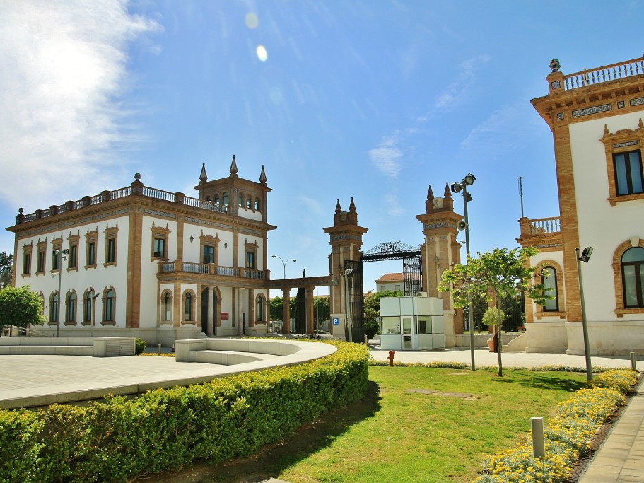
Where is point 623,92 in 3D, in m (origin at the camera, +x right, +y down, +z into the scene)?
(13.21, -6.51, 22.52)

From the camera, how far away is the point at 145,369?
1542cm

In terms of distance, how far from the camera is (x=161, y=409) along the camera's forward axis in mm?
6314

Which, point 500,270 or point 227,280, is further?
point 227,280

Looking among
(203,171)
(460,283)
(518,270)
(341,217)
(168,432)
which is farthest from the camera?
(203,171)

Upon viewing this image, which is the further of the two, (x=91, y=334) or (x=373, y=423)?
(x=91, y=334)

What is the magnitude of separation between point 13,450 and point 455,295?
52.0 ft

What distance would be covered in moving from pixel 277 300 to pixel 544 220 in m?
54.9

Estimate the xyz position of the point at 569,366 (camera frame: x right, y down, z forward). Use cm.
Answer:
(880, 445, 1828)

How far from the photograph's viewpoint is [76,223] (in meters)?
43.2

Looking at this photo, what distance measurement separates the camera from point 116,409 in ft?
19.3

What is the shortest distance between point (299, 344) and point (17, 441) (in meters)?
12.3

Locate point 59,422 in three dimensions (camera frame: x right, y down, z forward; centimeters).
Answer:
(-281, 193, 554)

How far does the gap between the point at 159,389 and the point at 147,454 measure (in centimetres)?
88

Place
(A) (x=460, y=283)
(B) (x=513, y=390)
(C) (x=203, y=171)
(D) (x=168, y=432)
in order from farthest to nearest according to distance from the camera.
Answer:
(C) (x=203, y=171) > (A) (x=460, y=283) > (B) (x=513, y=390) > (D) (x=168, y=432)

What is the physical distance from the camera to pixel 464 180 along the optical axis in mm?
19593

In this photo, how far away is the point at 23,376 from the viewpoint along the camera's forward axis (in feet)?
44.2

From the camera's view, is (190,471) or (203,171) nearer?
(190,471)

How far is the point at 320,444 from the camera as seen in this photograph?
322 inches

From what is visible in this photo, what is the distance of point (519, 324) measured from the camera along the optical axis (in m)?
48.5

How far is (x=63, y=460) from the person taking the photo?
540 cm

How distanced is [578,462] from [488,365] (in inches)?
517

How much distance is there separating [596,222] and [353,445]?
19.2 metres
